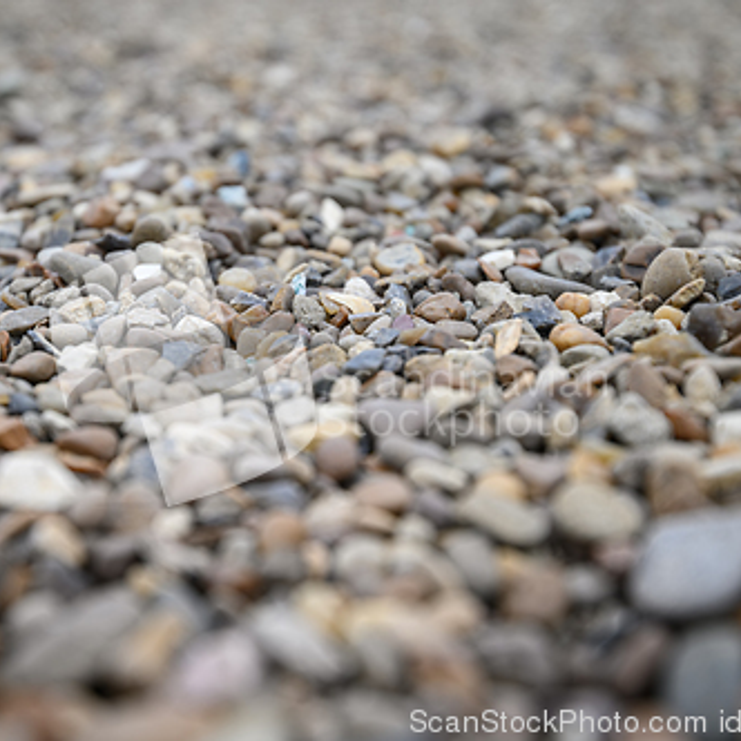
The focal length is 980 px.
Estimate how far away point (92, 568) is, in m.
0.265
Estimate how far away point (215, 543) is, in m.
0.274
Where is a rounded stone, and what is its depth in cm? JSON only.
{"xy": [597, 512], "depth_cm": 26.7}
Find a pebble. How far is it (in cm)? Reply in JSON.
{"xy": [701, 561], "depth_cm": 24.6}
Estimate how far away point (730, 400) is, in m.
0.305
